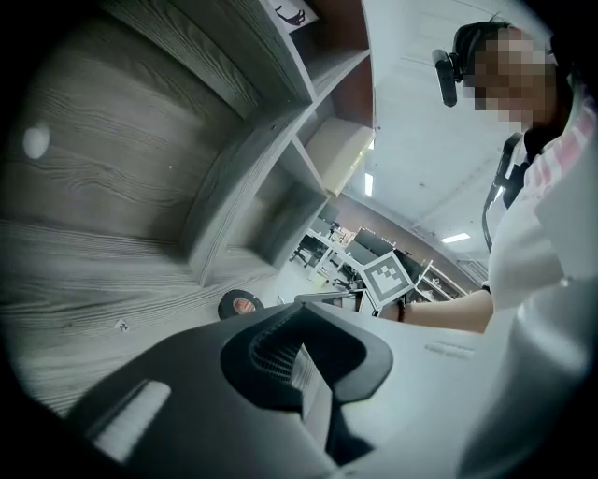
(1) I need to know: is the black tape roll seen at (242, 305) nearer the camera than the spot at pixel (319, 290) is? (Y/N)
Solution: Y
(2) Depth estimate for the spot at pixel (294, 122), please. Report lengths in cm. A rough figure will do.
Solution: 16
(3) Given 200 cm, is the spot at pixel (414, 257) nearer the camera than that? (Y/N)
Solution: N
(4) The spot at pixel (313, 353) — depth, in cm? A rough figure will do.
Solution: 8
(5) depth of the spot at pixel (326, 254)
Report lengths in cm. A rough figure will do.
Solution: 235
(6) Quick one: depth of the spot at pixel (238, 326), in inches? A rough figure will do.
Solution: 3
